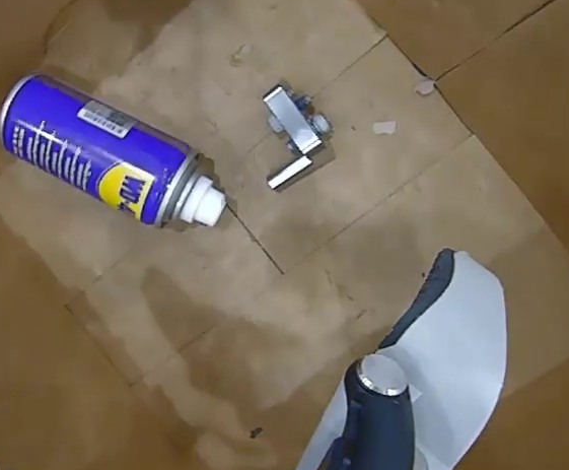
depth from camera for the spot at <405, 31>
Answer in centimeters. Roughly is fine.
24 centimeters.

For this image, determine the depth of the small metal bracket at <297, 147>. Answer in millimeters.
244 millimeters.

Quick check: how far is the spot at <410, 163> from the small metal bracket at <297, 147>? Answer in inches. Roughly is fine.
2 inches.

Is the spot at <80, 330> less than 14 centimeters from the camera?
No.

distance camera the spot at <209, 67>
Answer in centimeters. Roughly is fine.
26 centimeters.

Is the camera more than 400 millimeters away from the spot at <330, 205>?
No.

